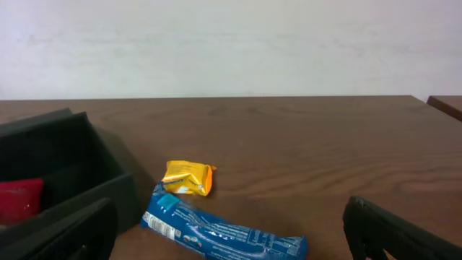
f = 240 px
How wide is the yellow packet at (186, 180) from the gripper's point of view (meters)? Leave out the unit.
0.041
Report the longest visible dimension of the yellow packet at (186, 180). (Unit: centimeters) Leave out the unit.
6.1
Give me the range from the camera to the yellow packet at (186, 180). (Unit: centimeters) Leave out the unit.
30.8
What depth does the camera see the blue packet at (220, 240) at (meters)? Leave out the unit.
0.222
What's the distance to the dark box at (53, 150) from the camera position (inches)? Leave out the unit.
13.6
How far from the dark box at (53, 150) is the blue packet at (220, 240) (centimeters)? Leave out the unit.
29.0
